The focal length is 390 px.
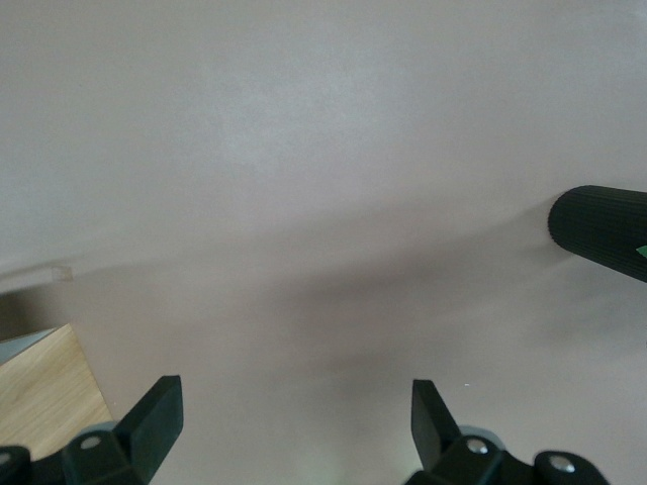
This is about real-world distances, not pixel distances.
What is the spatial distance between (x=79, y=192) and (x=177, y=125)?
6.57 inches

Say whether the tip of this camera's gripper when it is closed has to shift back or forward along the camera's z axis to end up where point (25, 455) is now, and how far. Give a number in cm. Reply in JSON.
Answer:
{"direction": "back", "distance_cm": 2.8}

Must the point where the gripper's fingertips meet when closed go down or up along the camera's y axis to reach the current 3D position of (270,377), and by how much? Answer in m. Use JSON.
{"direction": "down", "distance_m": 0.143}

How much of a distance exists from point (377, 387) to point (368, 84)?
0.44 m

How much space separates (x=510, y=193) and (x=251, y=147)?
355 millimetres

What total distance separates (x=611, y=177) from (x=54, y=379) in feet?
2.61

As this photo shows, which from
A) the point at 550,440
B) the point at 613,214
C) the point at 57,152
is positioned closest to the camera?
the point at 613,214

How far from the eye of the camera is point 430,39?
1.599ft

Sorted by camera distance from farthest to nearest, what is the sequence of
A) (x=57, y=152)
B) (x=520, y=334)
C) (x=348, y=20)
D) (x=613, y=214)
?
(x=520, y=334) → (x=57, y=152) → (x=348, y=20) → (x=613, y=214)

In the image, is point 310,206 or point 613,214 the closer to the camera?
point 613,214

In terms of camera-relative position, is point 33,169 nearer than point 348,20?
No

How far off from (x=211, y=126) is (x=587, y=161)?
19.82 inches

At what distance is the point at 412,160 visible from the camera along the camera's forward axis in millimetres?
521

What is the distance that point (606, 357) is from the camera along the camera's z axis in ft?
1.93

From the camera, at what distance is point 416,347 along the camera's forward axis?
583 mm

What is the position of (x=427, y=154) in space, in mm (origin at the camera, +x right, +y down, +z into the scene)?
(134, -120, 519)

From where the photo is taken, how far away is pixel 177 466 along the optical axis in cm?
63.2

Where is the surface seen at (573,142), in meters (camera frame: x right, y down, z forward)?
(0.329, -0.135, 0.516)

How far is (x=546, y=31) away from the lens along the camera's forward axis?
19.11 inches

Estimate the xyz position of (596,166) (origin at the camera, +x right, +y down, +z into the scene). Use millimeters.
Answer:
(365, -105, 522)

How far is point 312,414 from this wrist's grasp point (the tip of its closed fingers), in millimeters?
493

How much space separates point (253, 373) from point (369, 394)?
0.18 metres

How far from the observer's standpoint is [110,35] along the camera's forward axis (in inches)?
19.14

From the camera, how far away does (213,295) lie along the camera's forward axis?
563 mm

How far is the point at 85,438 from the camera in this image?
0.435 feet

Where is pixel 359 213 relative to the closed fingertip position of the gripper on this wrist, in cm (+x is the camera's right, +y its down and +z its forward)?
(5.6, -10.1, 37.4)
